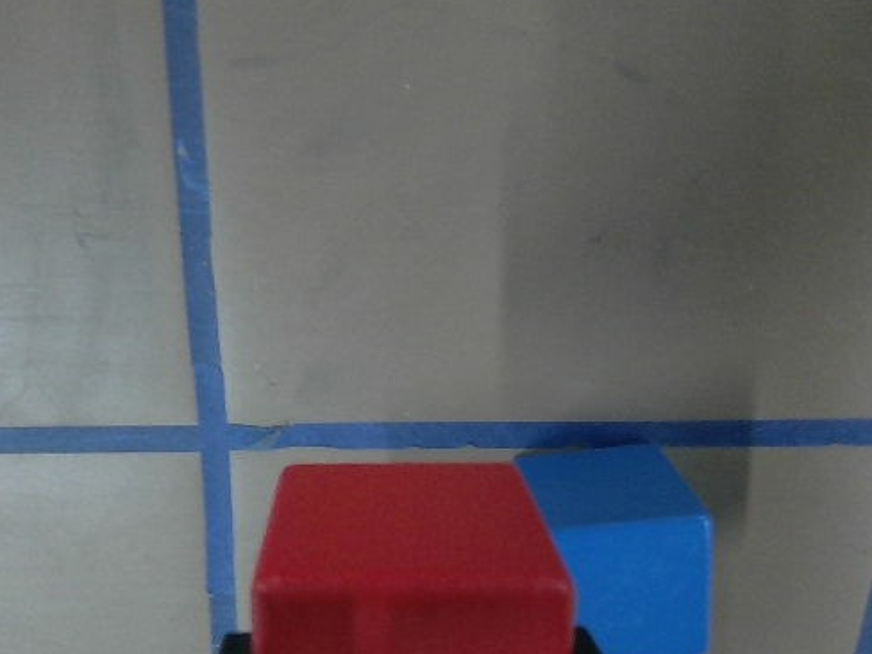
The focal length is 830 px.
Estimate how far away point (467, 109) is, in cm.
24.5
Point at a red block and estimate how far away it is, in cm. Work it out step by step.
Pixel: (415, 588)
Opposite edges: (254, 634), (572, 634)
Size in the image = 572 − 254 = 318 px
Actual size ≈ 5.0 cm
Depth = focal length × actual size ÷ size in the image = 830 × 5.0 ÷ 318 = 13.1 cm
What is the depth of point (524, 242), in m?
0.257
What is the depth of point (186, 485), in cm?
28.8
